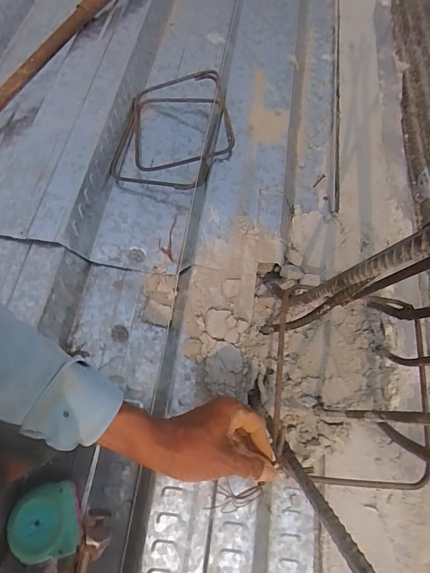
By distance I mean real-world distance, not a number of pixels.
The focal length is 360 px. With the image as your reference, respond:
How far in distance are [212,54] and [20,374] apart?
2.635ft

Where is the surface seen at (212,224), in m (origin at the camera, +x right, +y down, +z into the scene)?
(-0.003, -0.100, 0.567)

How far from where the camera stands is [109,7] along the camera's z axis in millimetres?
774

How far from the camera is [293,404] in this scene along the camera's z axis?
499mm

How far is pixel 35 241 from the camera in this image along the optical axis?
1.820 ft

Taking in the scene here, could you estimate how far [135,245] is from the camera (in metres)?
0.605

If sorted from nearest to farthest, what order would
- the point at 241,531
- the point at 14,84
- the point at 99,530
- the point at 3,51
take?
the point at 99,530 → the point at 241,531 → the point at 14,84 → the point at 3,51

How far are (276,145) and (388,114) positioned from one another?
543 mm

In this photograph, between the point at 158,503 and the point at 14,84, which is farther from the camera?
the point at 14,84

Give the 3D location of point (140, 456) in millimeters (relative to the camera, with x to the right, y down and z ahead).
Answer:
(-70, 160, 340)

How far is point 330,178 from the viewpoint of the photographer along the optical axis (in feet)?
2.187

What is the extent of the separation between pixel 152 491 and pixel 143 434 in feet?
0.460

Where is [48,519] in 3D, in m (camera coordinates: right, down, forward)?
(-0.195, 0.272, 0.426)

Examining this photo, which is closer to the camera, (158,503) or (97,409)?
(97,409)

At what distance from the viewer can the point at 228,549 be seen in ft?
1.352

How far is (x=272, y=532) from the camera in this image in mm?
466

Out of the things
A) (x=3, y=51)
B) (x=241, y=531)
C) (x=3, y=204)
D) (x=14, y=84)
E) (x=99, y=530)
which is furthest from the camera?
(x=3, y=51)

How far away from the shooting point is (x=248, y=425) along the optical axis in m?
0.380

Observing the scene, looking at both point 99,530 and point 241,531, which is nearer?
point 99,530

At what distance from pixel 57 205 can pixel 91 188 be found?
0.065m

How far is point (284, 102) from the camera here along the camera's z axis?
681 millimetres

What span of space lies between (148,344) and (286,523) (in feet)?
0.999

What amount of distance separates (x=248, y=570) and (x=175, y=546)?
0.278 ft
